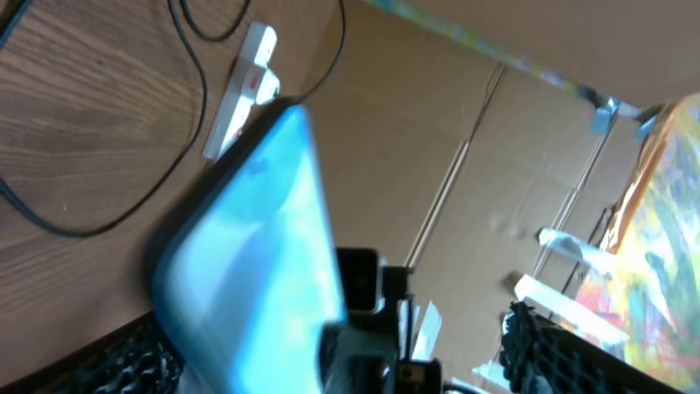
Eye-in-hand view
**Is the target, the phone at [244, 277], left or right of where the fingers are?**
Left.

